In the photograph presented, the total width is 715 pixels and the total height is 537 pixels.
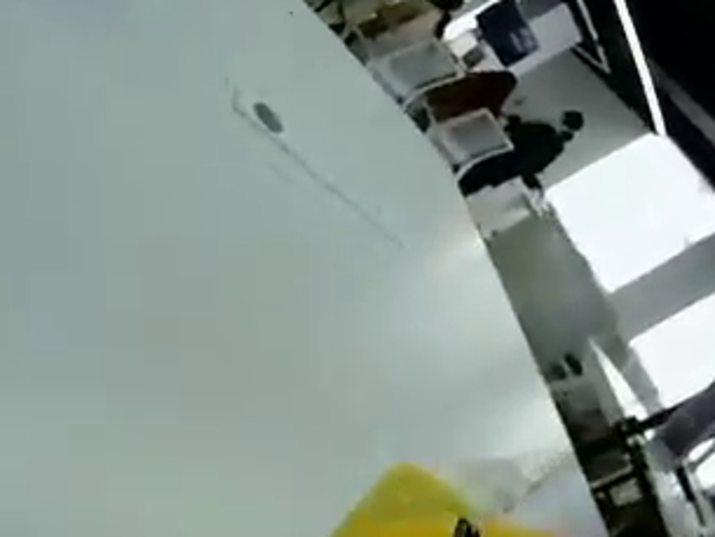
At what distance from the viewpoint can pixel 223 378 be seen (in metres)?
0.268

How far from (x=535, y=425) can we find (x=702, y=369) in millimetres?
4262

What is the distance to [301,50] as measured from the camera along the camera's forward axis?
719 mm

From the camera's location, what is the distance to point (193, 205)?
32.8 cm

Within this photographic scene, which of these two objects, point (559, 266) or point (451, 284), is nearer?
point (451, 284)

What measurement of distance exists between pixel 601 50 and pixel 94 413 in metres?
6.341

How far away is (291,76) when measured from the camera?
2.067 feet

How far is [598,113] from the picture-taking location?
5.376 meters

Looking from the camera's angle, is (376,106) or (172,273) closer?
(172,273)

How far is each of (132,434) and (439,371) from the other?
0.369m

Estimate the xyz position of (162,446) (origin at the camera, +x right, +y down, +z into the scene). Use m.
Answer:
(-0.094, 0.080, 0.209)

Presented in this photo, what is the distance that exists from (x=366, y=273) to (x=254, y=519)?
12.13 inches

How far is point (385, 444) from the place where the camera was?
35.6cm

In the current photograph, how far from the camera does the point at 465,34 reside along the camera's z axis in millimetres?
3347

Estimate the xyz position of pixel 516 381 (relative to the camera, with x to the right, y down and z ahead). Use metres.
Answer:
(0.246, 0.178, 0.736)

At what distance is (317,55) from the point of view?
785mm

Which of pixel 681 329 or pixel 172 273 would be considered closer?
pixel 172 273
